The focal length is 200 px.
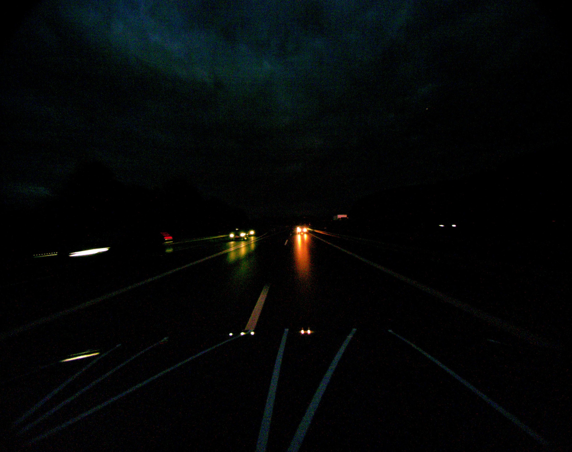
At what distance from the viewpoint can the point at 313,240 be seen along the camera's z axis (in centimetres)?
2206

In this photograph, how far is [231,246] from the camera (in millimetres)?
17360

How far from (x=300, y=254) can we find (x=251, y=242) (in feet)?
35.4

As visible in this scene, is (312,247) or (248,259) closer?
(248,259)

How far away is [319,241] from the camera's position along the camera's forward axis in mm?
19802

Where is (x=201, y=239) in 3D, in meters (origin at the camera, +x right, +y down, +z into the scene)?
(-9.88, 1.26, 23.25)

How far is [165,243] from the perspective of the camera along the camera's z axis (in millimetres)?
10139

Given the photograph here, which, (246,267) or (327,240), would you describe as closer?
(246,267)

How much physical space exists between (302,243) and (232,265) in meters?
10.5

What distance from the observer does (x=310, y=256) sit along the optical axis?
1079 centimetres

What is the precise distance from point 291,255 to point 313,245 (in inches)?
208

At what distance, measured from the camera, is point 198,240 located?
22.2 metres

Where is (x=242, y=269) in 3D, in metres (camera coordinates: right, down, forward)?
(-1.77, 1.64, 7.98)

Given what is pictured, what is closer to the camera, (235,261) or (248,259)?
(235,261)

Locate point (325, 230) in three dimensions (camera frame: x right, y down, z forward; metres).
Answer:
(5.21, 0.34, 27.53)

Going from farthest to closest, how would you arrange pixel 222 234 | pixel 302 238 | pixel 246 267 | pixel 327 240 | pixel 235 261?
pixel 222 234, pixel 302 238, pixel 327 240, pixel 235 261, pixel 246 267

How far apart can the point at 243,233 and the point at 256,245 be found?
9.24m

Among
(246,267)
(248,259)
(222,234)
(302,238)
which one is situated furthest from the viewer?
(222,234)

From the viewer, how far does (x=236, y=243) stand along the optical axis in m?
20.5

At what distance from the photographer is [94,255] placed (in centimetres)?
650

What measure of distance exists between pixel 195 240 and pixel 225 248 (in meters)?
7.12

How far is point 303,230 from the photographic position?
44.6 metres

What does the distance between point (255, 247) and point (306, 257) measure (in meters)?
6.81
